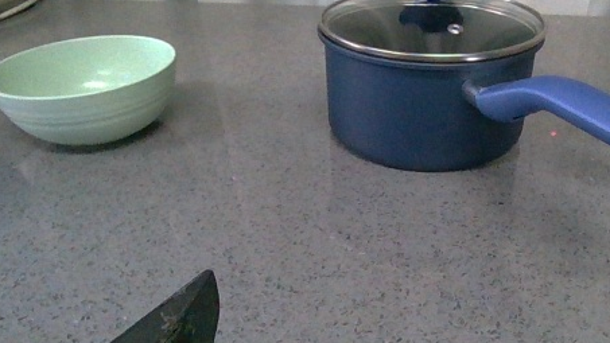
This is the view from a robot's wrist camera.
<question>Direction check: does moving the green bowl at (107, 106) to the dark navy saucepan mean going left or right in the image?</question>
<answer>right</answer>
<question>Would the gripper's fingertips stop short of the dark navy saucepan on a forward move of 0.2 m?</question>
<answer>yes</answer>
